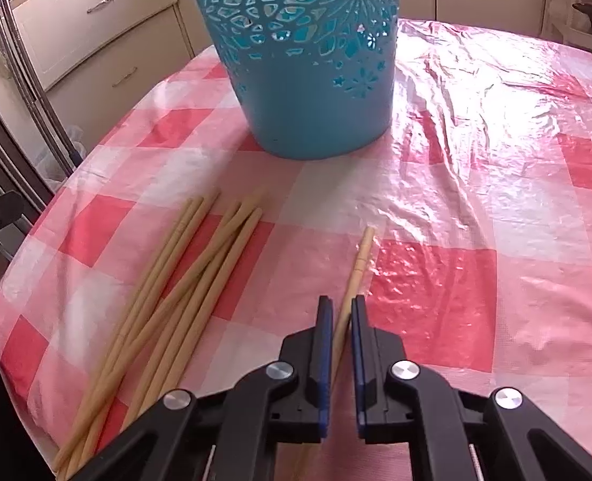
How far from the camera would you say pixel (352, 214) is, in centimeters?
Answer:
16.2 cm.
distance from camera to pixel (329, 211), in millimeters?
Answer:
167 mm.
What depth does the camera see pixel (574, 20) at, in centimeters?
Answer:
45.7 cm.
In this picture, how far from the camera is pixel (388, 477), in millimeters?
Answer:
87 mm.
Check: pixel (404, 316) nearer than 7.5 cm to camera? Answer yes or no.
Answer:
No.
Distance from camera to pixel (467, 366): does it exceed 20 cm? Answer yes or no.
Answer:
No.
